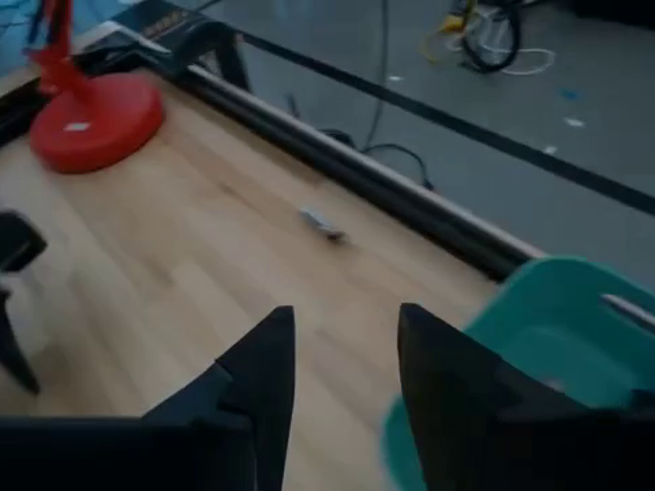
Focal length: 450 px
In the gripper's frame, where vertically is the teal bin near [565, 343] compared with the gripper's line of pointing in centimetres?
down by 8.9 cm

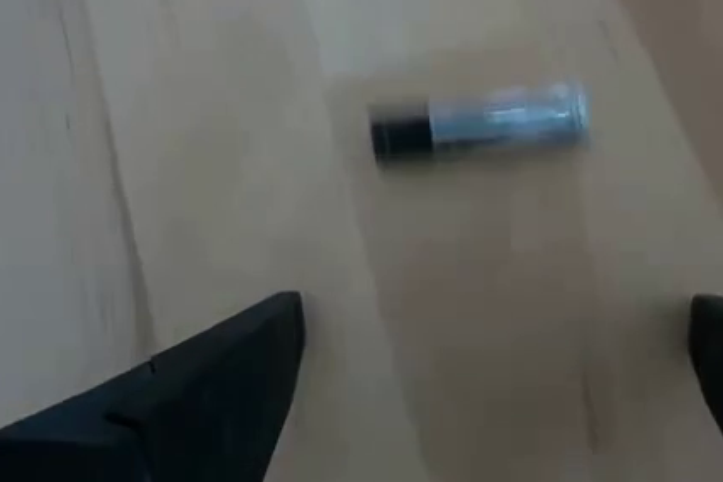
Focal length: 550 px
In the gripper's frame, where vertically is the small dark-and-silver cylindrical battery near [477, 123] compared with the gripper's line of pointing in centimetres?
up by 3.4 cm

